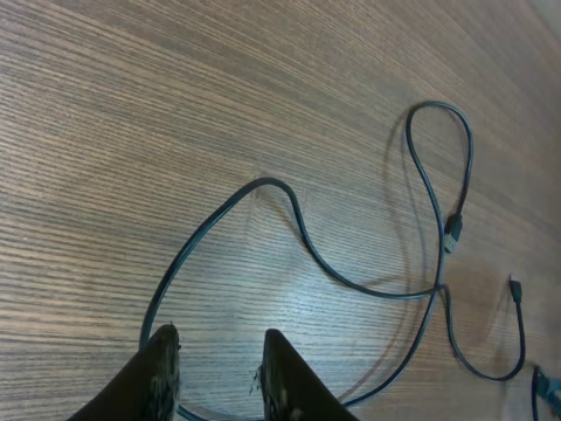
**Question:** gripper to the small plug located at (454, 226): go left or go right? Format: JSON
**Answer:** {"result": "right"}

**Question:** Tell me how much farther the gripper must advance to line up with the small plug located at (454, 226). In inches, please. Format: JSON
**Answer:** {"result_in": 8.1}

